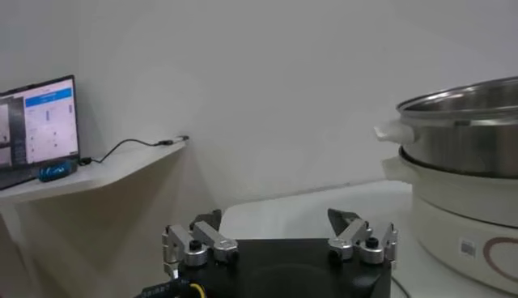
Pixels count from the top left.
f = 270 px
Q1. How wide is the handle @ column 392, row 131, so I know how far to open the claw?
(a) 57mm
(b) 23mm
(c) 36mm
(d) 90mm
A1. a

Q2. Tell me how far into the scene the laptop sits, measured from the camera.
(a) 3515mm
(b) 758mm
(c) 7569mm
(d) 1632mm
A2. b

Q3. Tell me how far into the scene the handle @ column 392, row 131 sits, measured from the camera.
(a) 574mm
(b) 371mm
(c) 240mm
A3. b

